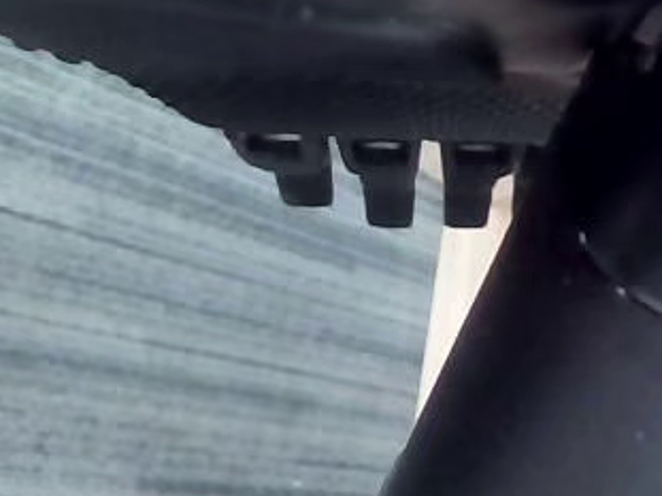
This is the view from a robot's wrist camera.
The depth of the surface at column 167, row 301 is 20.6in.
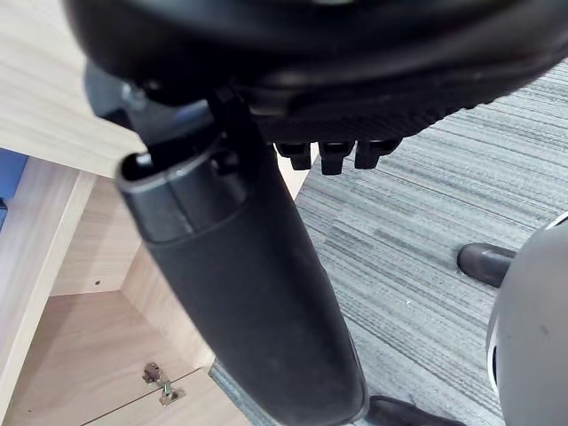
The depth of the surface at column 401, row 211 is 22.9in.
